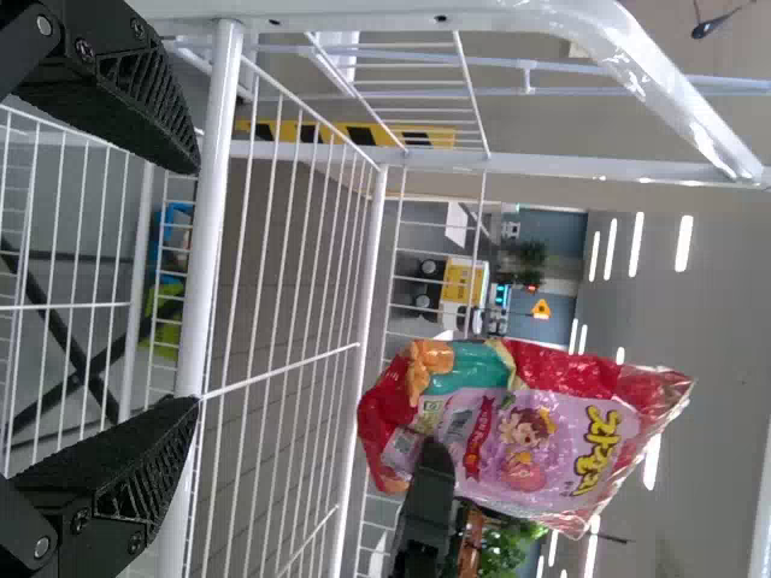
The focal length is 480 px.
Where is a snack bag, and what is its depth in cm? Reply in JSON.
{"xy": [545, 428], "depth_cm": 32.1}
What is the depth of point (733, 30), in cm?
124.2
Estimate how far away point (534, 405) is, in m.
0.323
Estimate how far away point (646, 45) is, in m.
0.205
